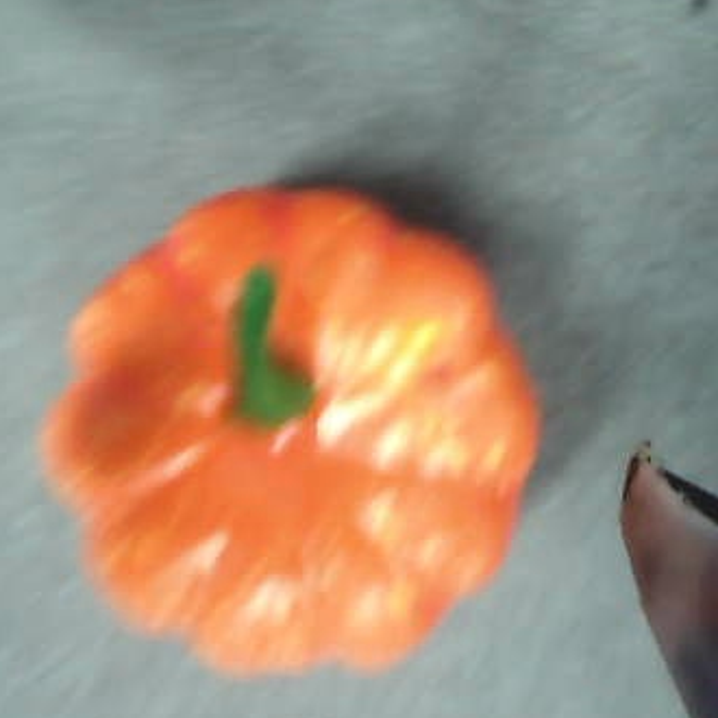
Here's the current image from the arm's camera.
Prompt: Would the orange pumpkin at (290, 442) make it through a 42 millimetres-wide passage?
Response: No

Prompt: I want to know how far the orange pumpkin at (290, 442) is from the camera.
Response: 151 millimetres

